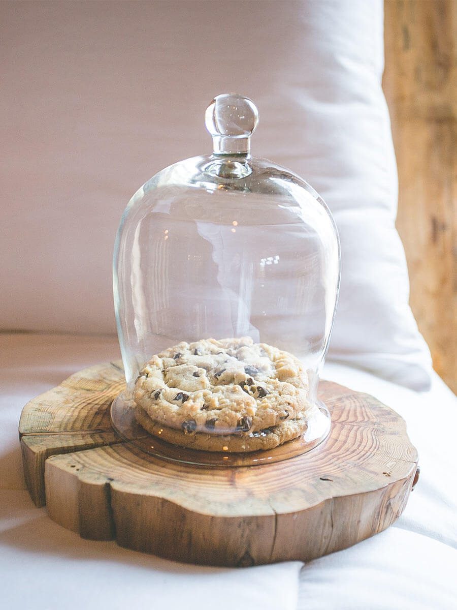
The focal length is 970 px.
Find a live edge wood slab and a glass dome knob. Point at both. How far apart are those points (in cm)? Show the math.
Live edge wood slab: at (214, 496), depth ≈ 47.2 cm
Glass dome knob: at (231, 123), depth ≈ 55.5 cm
Gap in the image plane ≈ 19.7 cm
Depth gap = 55.5 - 47.2 = 8.3 cm
Straight-line distance = sqrt(gap in the image plane^2 + depth gap^2) = sqrt(19.7^2 + 8.3^2) = 21.4 cm
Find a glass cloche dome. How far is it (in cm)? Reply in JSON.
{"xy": [224, 304], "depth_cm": 58.6}
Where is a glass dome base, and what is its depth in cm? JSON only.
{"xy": [214, 457], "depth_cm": 51.2}
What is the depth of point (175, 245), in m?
0.569
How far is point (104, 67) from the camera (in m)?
0.696
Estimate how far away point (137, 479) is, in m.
0.482
